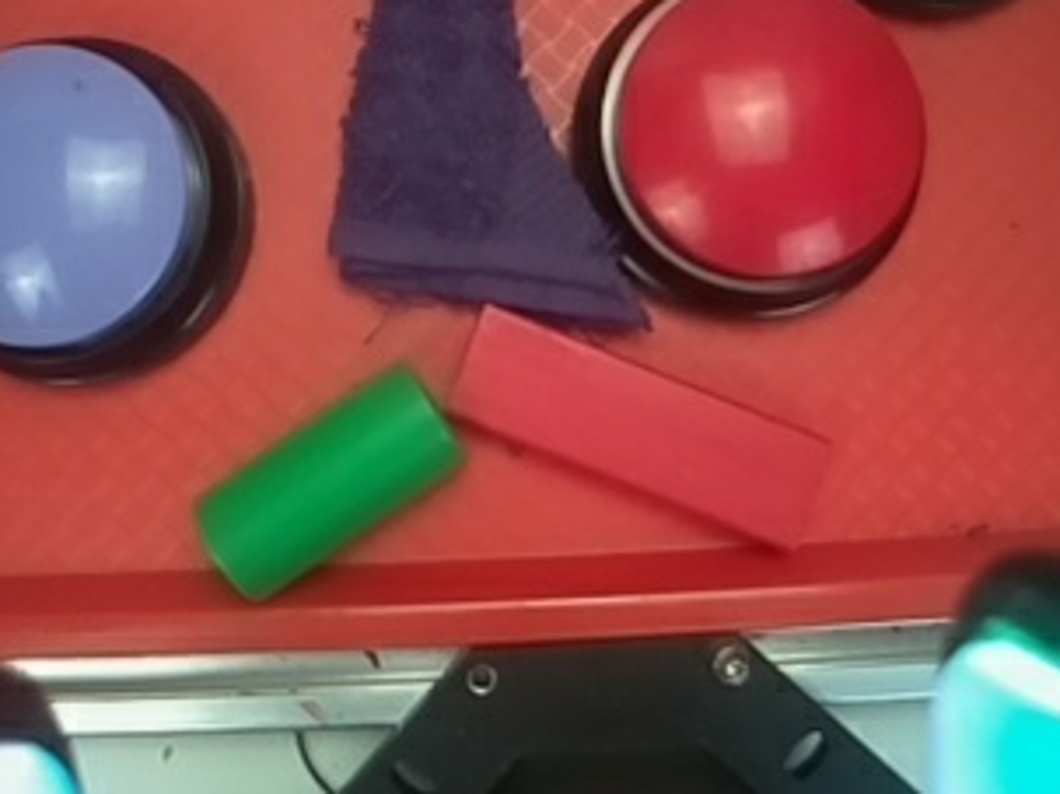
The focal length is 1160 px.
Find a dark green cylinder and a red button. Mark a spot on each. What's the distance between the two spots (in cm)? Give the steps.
Dark green cylinder: at (327, 480), depth ≈ 26.9 cm
Red button: at (760, 127), depth ≈ 25.8 cm
Offset in the image plane ≈ 12.7 cm
Depth offset = 26.9 - 25.8 = 1.1 cm
Straight-line distance = √(offset in the image plane² + depth offset²) = √(12.7² + 1.1²) = 12.7 cm
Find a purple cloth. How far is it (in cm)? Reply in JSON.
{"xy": [456, 127], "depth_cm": 28.8}
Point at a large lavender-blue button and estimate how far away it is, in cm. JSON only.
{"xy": [54, 201], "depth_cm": 25.0}
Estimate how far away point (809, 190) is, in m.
0.260
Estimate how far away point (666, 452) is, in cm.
28.1
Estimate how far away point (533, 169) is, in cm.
28.8
